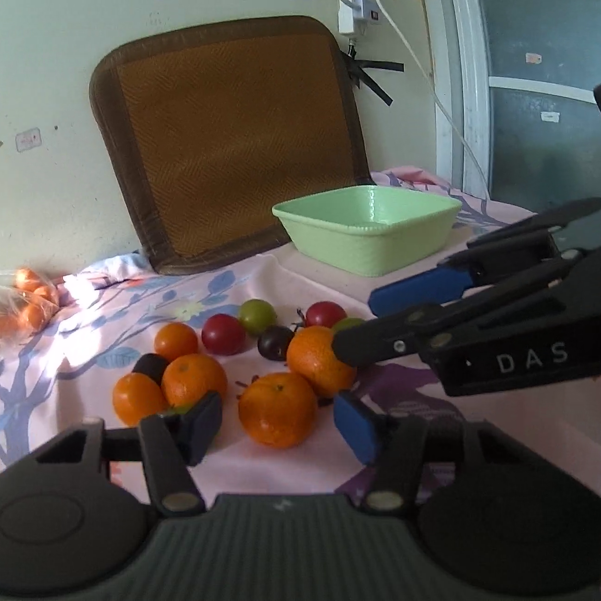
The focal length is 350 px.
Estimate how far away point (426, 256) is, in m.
0.33
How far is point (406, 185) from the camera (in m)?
0.55
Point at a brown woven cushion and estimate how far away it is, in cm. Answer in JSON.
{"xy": [221, 122], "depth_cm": 39.1}
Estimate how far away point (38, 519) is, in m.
0.04
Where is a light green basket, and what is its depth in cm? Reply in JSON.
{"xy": [365, 230], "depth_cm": 26.3}
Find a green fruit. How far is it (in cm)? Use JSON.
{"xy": [257, 314], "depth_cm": 23.8}
